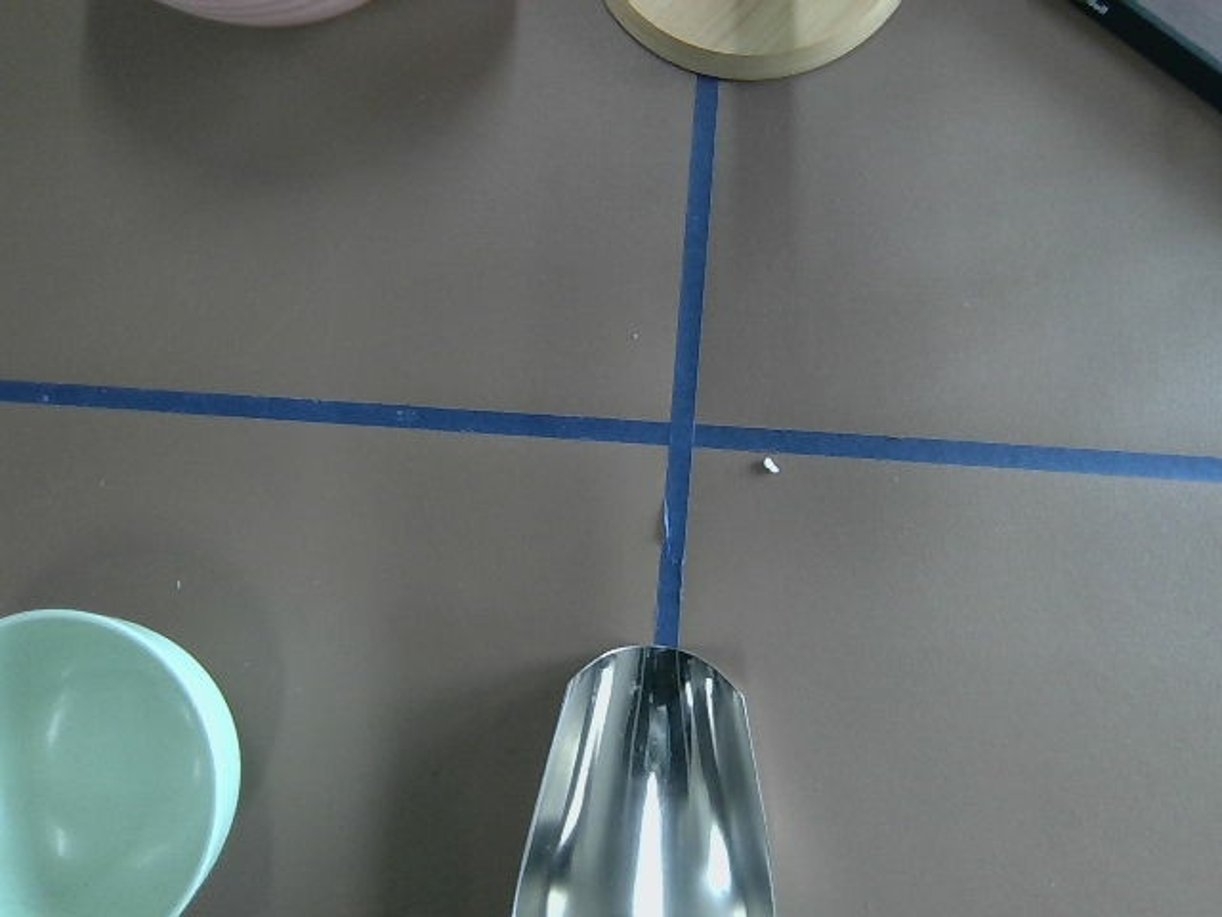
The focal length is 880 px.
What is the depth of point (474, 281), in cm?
38.8
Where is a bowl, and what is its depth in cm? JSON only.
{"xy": [121, 763], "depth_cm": 37.7}
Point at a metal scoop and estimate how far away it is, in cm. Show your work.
Location: (646, 830)
Edges: (543, 781), (757, 781)
Apparent size = 757 - 543 = 214 px
Real size ~ 8.4 cm
Depth = focal length * real size / apparent size = 880 * 8.4 / 214 = 34.5 cm
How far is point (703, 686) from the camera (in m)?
0.355
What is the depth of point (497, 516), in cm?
38.0
